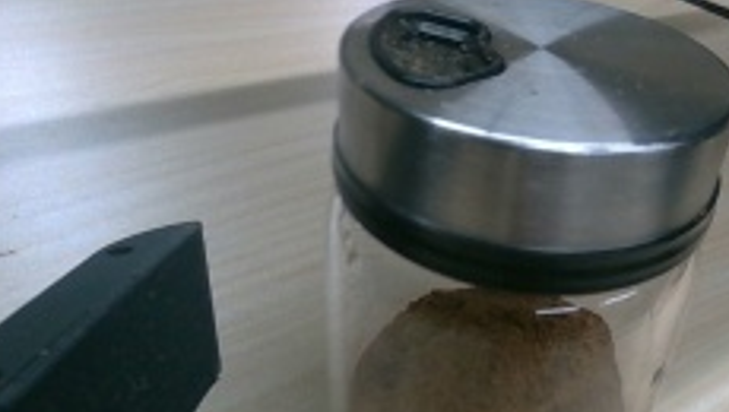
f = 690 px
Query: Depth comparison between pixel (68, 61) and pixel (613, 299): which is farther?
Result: pixel (68, 61)
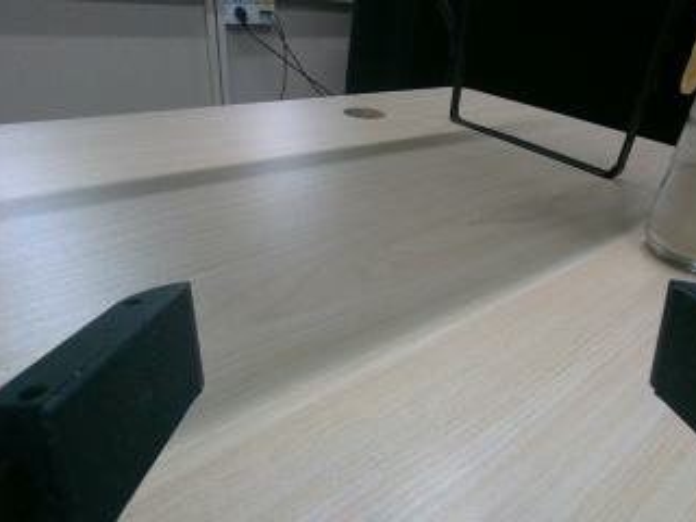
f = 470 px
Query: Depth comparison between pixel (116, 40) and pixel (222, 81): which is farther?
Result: pixel (222, 81)
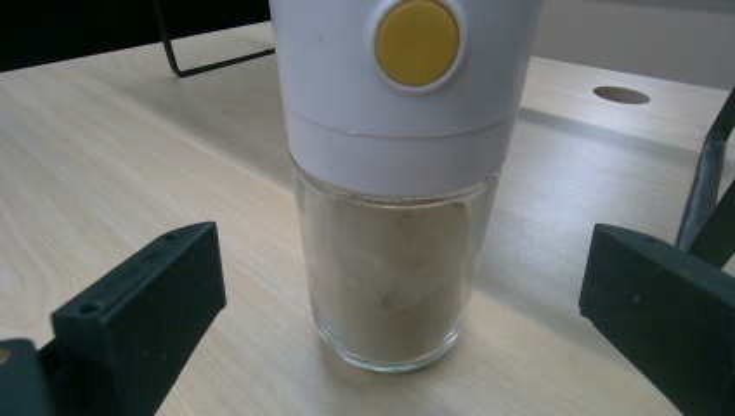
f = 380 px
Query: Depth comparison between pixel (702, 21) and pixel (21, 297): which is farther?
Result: pixel (702, 21)
